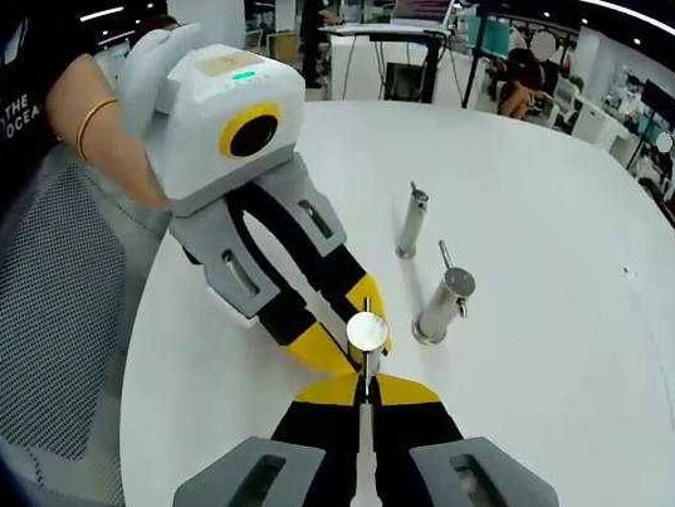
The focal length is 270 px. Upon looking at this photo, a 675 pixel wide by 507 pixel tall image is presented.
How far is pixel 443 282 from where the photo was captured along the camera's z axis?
0.446 ft

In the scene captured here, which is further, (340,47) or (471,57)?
(340,47)

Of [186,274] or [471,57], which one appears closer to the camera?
[186,274]

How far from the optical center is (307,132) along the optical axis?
1.266 feet

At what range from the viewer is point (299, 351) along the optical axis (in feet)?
0.398

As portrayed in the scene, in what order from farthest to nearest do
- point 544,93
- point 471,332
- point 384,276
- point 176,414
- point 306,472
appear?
point 544,93 > point 384,276 > point 471,332 > point 176,414 > point 306,472

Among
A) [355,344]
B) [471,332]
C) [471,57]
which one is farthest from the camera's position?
[471,57]

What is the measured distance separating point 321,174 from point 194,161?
233mm

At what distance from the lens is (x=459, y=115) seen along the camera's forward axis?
47.0 cm

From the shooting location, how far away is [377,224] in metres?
0.252

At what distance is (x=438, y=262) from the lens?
0.222 meters

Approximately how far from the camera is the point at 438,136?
0.388 m

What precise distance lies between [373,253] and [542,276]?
0.175 meters

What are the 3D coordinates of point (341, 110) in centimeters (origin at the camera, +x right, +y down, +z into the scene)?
(0.4, -27.2, 45.5)

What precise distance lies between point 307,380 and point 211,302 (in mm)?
100

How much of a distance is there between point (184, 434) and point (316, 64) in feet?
12.833

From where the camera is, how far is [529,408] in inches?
5.21

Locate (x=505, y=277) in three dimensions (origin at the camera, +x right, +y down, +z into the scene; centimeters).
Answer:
(15.4, 2.2, 20.9)

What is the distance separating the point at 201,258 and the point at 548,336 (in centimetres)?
26.0

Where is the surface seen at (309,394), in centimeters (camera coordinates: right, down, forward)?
(-1.0, 5.0, 8.5)

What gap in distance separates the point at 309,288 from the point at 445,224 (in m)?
0.150

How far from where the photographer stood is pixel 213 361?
167 mm

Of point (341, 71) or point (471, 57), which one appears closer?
point (471, 57)
